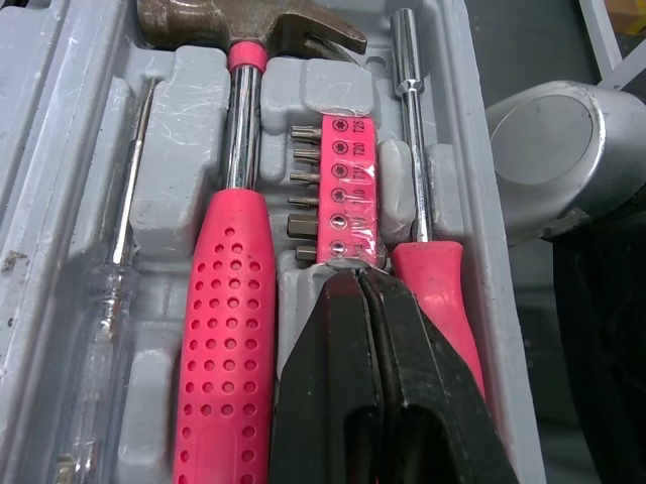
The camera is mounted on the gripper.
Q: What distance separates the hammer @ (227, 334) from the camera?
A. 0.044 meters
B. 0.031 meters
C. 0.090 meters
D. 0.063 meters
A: C
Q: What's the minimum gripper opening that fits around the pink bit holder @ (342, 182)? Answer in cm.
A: 1.6 centimeters
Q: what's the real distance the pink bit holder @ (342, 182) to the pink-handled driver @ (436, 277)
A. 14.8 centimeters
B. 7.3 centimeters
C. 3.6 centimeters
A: C
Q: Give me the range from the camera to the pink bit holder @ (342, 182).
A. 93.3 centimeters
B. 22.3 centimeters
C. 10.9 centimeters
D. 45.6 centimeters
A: C
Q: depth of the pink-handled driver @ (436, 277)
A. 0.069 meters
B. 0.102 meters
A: B
